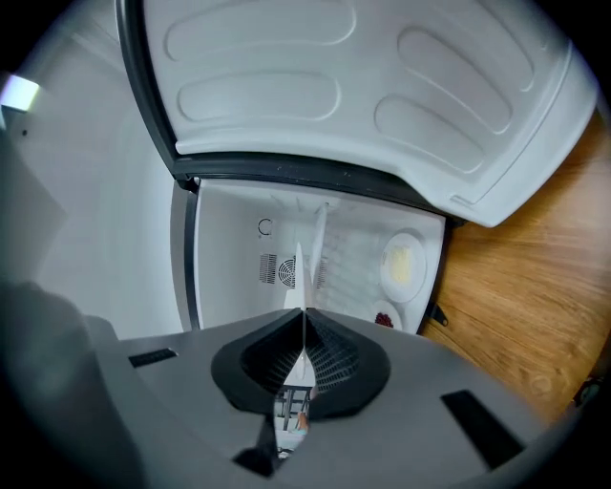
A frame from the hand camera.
What's the distance from my viewpoint to pixel (x=193, y=269)?
7.7 inches
What depth would a depth sensor at the camera report for pixel (x=406, y=265)?
11.1 inches
depth check: pixel (x=365, y=138) vs pixel (x=416, y=246), which is farther
pixel (x=416, y=246)
Camera-to-pixel (x=373, y=301) range?
15.5 inches
At what distance from the camera does pixel (x=207, y=193) appear?
7.6 inches
Give me the depth of pixel (x=359, y=201).
7.6 inches
Could you work out the distance between pixel (x=365, y=138) and pixel (x=193, y=269)?
11.2 inches
